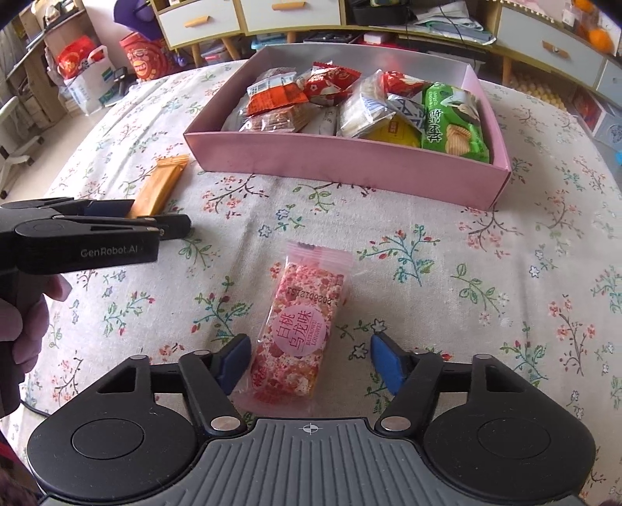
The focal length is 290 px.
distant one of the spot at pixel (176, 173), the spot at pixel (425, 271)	The spot at pixel (176, 173)
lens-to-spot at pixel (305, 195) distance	215 millimeters
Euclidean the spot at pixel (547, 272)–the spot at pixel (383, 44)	1018 millimeters
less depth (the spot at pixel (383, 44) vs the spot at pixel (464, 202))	The spot at pixel (464, 202)
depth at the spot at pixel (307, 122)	210 millimeters
